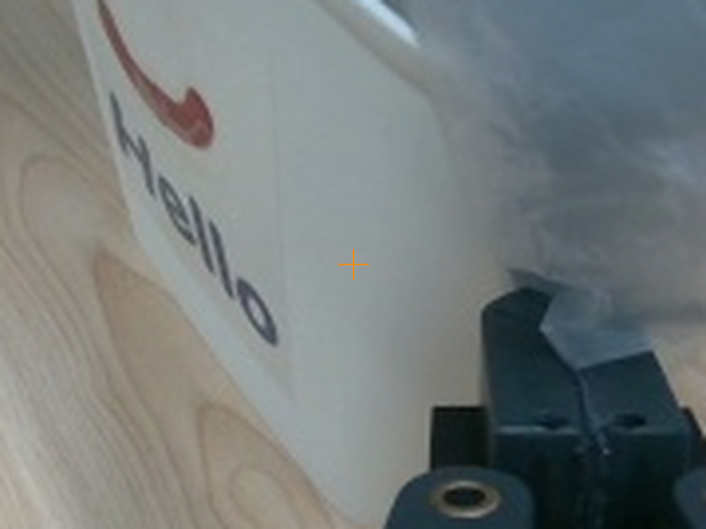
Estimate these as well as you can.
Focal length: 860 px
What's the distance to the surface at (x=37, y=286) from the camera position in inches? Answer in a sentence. The z-distance from the camera to the surface at (x=37, y=286) is 9.5 in.
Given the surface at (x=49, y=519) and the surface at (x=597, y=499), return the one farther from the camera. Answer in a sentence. Of the surface at (x=49, y=519) and the surface at (x=597, y=499), the one farther from the camera is the surface at (x=49, y=519).
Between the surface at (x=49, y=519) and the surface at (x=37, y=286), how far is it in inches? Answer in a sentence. Between the surface at (x=37, y=286) and the surface at (x=49, y=519), the distance is 2.6 in.
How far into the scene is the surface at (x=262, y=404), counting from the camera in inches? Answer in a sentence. The surface at (x=262, y=404) has a depth from the camera of 8.3 in.
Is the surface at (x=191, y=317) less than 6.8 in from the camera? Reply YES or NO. NO
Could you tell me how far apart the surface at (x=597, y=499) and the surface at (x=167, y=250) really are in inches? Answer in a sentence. The real-world distance between the surface at (x=597, y=499) and the surface at (x=167, y=250) is approximately 6.4 in.
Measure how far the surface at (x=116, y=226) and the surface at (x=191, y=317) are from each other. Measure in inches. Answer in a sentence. The segment joining the surface at (x=116, y=226) and the surface at (x=191, y=317) has a length of 1.6 in.
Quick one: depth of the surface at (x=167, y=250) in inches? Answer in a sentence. The surface at (x=167, y=250) has a depth from the camera of 8.8 in.
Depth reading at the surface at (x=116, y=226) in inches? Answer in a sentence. The distance from the camera to the surface at (x=116, y=226) is 10.1 in.
